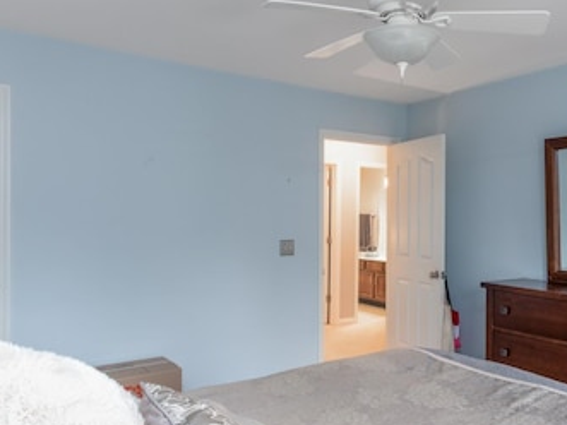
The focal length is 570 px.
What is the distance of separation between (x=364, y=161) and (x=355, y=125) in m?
2.86

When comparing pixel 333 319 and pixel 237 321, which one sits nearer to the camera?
pixel 237 321

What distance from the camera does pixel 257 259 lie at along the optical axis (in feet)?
13.4

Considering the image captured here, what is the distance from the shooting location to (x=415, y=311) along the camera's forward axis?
4308mm

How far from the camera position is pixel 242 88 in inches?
157

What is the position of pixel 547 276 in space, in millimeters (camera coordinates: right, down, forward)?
(1680, 413, 3459)

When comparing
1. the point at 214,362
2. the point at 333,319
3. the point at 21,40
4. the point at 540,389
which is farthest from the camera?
the point at 333,319

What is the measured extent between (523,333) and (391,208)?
1697 mm

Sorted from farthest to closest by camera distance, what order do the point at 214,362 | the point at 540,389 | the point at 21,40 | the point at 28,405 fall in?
the point at 214,362, the point at 21,40, the point at 540,389, the point at 28,405

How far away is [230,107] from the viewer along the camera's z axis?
13.0 ft

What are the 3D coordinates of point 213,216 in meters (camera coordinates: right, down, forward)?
(-0.44, 0.02, 3.90)

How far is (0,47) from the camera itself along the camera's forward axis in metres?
3.26

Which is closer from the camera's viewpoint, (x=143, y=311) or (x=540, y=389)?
(x=540, y=389)

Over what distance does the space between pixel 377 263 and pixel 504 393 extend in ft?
19.7

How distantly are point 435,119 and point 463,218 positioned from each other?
841 mm

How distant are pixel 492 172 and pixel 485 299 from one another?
2.94ft

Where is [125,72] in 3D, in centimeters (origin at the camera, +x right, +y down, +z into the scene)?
(-92, -84, 359)

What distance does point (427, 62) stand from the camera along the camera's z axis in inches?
94.1

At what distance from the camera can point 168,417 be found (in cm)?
117

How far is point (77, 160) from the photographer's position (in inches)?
137

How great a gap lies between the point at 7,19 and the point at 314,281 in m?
2.49

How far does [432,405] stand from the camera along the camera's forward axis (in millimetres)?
1821
